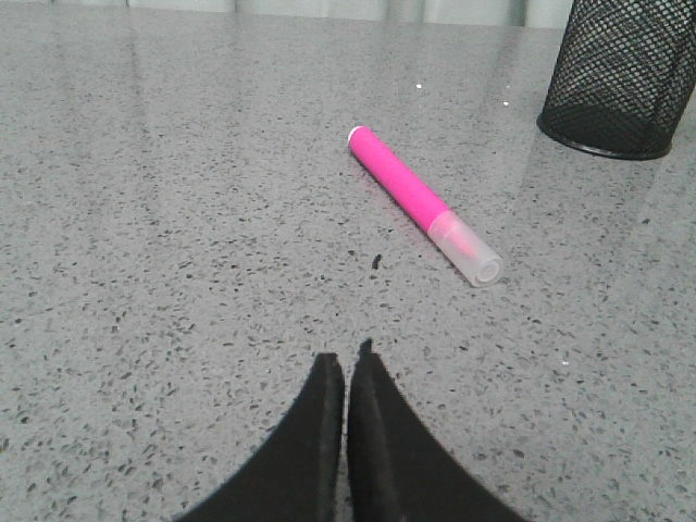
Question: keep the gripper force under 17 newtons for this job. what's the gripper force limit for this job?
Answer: 17 newtons

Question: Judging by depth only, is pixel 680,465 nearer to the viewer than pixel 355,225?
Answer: yes

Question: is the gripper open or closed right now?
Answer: it looks almost fully closed, with just a thin gap between the fingers.

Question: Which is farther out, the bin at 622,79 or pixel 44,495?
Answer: the bin at 622,79

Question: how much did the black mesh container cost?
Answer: can't tell from the photo

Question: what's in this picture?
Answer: a bright pink pen or marker with a clear cap lies on a speckled grey surface, with a black mesh container at the top right and dark gripper fingers at the bottom.

